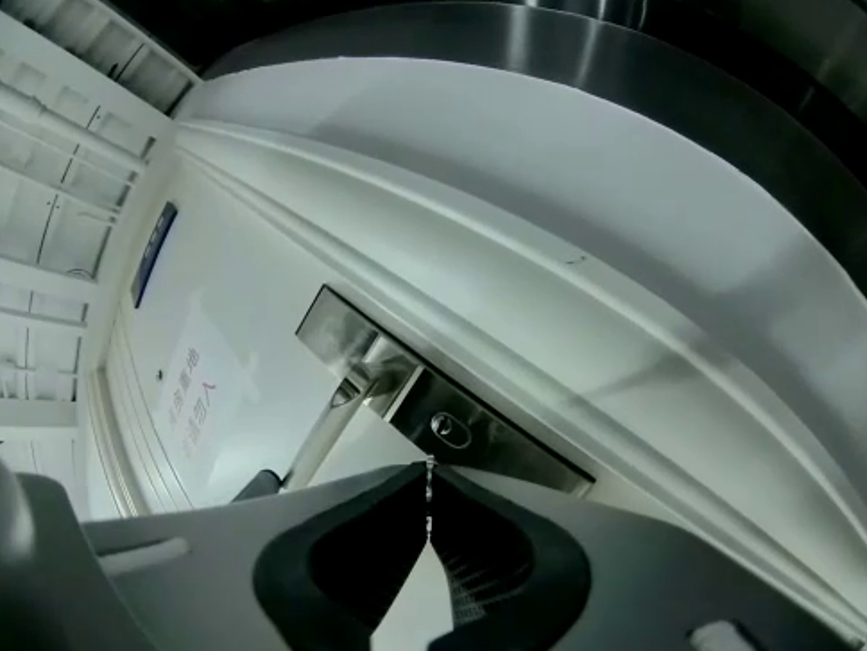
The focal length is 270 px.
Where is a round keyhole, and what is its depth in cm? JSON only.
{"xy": [445, 424], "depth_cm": 22.5}
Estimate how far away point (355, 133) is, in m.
0.276
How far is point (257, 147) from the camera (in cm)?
32.4
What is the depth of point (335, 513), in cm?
6.7
